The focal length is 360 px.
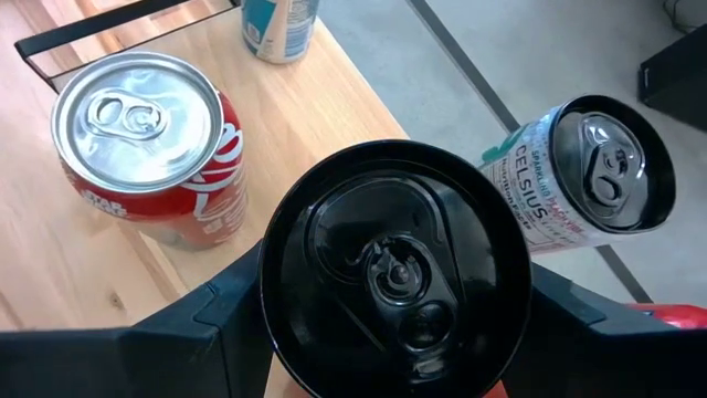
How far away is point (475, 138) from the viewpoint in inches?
61.07

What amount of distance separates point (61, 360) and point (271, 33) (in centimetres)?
24.8

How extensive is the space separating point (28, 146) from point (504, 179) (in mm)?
445

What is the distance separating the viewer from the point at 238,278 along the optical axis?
0.08 metres

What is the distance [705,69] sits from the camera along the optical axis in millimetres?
1562

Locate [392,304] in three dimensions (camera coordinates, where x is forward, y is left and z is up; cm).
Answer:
(6.8, -0.8, -2.1)

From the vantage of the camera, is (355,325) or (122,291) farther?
(122,291)

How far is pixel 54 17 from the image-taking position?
0.40m

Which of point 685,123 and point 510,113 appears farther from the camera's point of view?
point 685,123

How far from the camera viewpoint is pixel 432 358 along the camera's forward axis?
0.223 feet

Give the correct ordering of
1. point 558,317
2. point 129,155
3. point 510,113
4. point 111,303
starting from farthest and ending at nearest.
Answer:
1. point 510,113
2. point 111,303
3. point 129,155
4. point 558,317

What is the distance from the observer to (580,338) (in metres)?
0.06

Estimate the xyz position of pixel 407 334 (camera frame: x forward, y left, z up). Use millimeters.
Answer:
(67, -11, -26)

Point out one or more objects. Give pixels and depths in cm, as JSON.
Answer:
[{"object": "silver lid", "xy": [584, 181], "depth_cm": 12.2}, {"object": "black lid", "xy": [394, 265], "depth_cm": 6.9}]

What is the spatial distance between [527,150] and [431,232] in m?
0.08

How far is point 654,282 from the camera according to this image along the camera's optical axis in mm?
1549

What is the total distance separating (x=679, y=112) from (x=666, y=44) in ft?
1.63

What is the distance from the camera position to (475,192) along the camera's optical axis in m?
0.07
